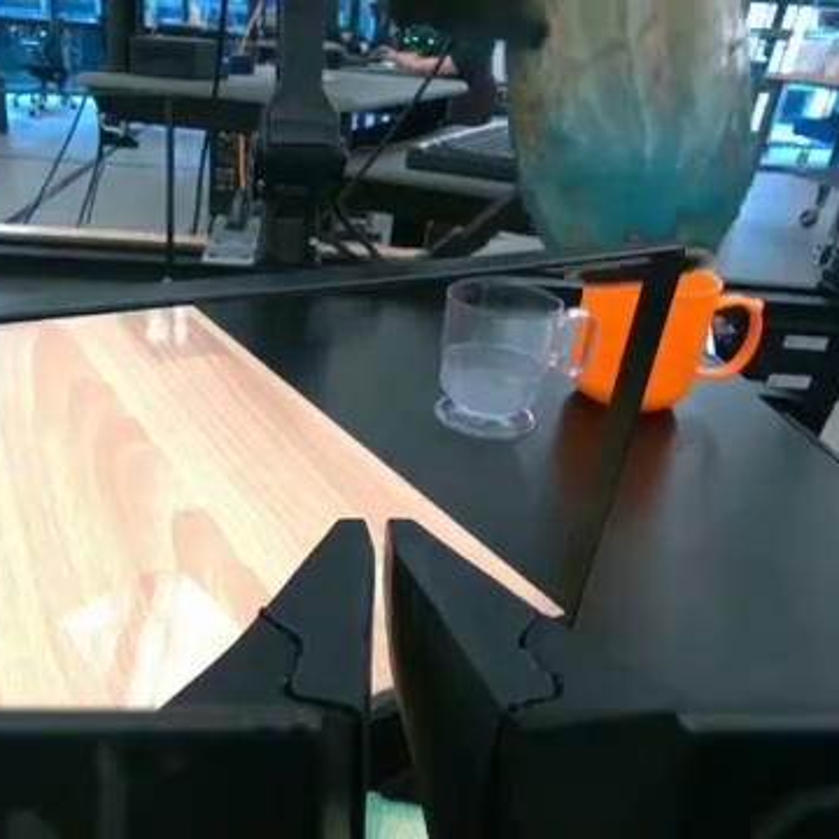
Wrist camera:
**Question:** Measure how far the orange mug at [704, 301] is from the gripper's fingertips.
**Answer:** About 44.9 cm from the orange mug at [704, 301].

